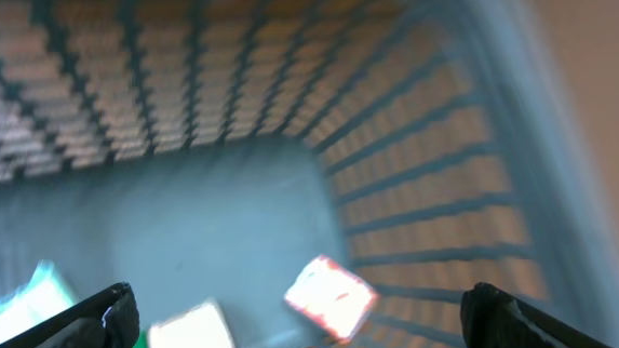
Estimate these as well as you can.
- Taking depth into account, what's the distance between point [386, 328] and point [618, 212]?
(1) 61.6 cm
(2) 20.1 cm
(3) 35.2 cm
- 3
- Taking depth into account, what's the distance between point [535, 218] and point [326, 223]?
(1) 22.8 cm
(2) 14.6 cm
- 1
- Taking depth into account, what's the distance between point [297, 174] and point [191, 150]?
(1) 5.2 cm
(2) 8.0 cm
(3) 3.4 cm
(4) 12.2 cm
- 4
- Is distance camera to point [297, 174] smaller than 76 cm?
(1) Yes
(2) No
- 1
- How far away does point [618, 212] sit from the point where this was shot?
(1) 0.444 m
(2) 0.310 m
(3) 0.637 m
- 1
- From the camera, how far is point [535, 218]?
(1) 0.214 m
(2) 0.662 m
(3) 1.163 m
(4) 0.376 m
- 1
